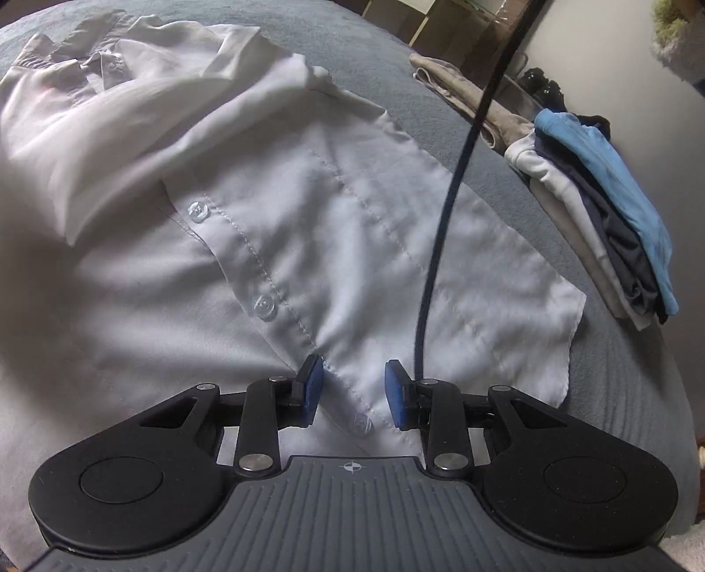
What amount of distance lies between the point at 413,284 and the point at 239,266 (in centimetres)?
10.2

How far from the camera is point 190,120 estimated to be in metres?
0.18

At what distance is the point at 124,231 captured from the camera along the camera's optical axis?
13.3cm

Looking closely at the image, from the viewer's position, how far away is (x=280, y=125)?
0.22 metres

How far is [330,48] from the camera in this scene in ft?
1.21

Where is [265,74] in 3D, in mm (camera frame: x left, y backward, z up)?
(77, -228, 183)

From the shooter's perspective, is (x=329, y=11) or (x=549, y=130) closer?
(x=549, y=130)

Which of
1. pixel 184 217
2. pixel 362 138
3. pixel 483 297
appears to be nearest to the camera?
pixel 184 217

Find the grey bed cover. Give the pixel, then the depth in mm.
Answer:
(507,185), 343 mm

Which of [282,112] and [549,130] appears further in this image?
[549,130]

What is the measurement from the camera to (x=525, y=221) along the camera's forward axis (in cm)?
31.3

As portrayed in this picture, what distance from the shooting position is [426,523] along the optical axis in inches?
1.73

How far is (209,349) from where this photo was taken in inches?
5.06

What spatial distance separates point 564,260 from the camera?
12.43 inches

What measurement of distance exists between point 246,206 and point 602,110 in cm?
146.0

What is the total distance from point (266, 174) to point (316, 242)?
5.8 centimetres

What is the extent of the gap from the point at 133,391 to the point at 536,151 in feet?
1.53

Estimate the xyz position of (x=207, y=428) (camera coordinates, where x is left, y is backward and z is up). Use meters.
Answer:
(0.039, -0.074, -0.036)

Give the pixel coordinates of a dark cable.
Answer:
(458,185)
